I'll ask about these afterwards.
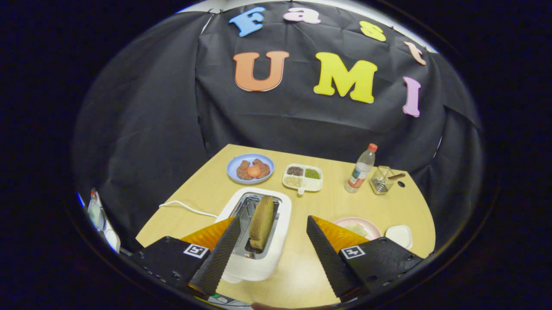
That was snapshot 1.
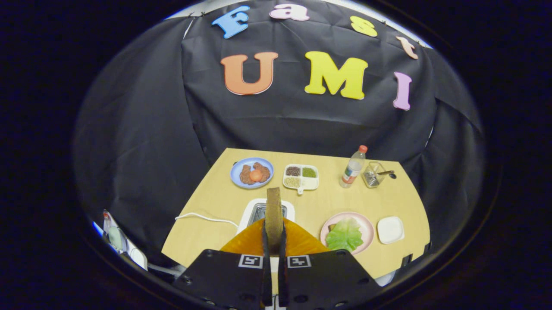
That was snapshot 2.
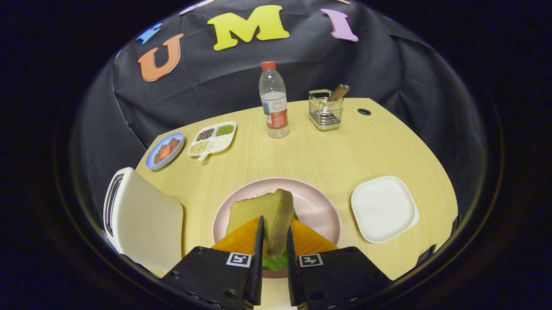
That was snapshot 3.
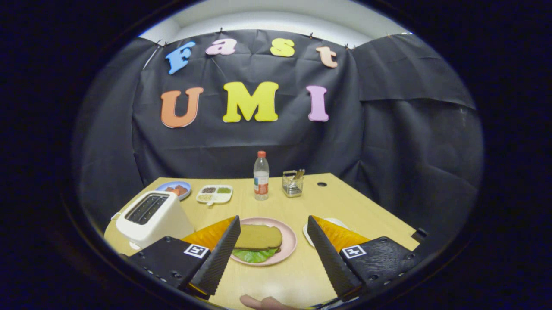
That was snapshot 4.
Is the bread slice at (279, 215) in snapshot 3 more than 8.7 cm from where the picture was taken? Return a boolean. true
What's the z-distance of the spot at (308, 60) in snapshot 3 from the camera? Its depth is about 49.9 cm.
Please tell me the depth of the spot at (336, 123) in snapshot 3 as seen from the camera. About 37.3 cm from the camera.
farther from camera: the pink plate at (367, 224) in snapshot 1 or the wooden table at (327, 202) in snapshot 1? I think the wooden table.
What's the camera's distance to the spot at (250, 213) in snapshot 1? I'd estimate 27.5 cm.
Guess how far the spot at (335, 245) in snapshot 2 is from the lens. I'd estimate 32.4 cm.
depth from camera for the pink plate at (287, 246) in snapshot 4 Its depth is about 29.8 cm.
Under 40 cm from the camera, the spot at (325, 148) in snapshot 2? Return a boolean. false
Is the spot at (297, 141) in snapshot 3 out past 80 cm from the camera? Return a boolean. false
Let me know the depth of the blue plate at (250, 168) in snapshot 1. Approximately 56.2 cm.
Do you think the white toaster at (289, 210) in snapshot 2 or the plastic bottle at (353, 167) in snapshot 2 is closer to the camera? The white toaster.
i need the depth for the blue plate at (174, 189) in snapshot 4 About 51.8 cm from the camera.
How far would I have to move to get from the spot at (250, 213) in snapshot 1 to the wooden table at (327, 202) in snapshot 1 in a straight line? Around 30.2 cm, point to point.
